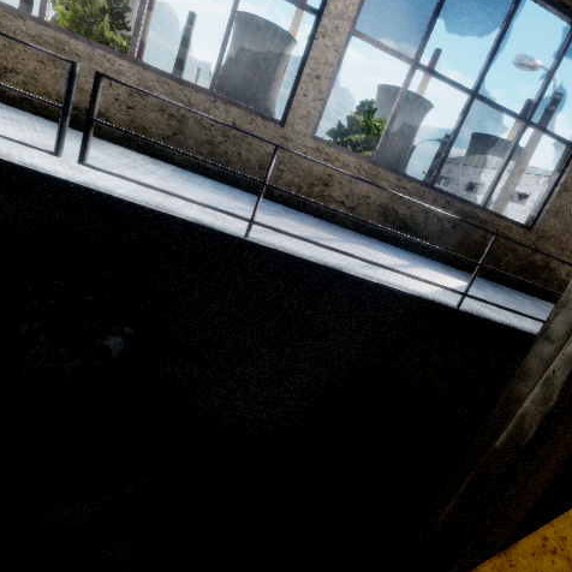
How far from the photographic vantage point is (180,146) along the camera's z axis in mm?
4738

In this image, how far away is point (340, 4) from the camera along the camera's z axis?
172 inches

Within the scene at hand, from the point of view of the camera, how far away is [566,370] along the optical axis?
2.84 metres

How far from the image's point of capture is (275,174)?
498 cm

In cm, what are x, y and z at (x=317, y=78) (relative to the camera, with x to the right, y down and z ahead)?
(40, -252, 462)

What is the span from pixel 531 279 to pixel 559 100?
21.7ft

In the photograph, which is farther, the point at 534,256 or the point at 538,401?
the point at 534,256

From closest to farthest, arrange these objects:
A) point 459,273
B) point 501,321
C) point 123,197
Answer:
point 123,197 < point 501,321 < point 459,273

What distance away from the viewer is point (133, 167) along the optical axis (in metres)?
3.70

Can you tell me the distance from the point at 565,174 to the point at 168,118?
5580 millimetres

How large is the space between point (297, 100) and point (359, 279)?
2.88m

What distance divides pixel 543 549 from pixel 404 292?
1768 millimetres

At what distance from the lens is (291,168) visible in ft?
16.3

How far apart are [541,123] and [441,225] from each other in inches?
275

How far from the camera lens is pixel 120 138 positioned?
464cm

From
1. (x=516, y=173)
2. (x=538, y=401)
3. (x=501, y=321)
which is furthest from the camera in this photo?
(x=516, y=173)

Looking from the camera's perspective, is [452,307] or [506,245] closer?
[452,307]

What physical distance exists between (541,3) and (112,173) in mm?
5647

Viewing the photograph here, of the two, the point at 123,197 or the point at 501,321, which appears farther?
the point at 501,321

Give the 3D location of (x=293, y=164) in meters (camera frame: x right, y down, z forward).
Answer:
(0.11, -1.58, 4.96)

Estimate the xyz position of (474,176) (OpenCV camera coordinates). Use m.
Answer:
(19.66, -11.47, 38.95)

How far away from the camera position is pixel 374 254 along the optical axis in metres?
4.16

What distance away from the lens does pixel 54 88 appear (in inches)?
173
